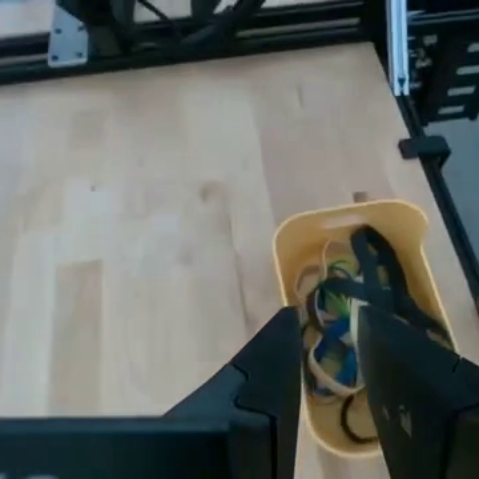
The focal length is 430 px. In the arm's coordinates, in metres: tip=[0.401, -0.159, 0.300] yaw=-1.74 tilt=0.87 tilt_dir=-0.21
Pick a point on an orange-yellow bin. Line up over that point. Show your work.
Orange-yellow bin: pixel (395, 217)
Spot straight below the gripper: (284, 439)
Error right in the image ~ 0.100 m
Error up in the image ~ 0.180 m
Image right, in the arm's axes = (cos(yaw), sin(yaw)) = (cos(-1.74), sin(-1.74)) = (-0.168, -0.986)
Image up, in the arm's axes = (-sin(yaw), cos(yaw)) = (0.986, -0.168)
Move = error right * image right + error up * image up = 0.100 * (-0.168, -0.986) + 0.180 * (0.986, -0.168) = (0.161, -0.129) m
New position = tip + move = (0.401, -0.159) + (0.161, -0.129) = (0.562, -0.288) m
Distance to move = sqrt(0.161**2 + (-0.129)**2) = 0.206 m
Lined up before moving (within 0.02 m)? 0.206 >= 0.02, so no
